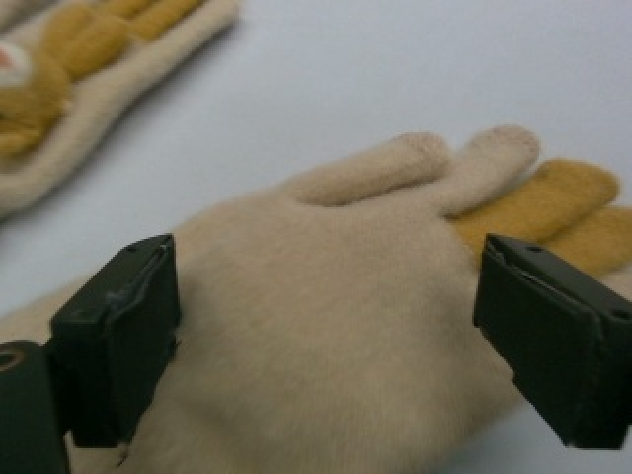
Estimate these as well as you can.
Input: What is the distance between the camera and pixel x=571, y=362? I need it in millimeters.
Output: 72 mm
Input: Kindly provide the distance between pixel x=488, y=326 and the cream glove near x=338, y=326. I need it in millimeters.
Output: 32 mm
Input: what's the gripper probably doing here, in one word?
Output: grasping
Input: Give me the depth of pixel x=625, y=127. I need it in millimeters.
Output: 178 mm
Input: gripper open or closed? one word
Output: open
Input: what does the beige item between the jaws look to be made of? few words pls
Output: soft, fuzzy fabric
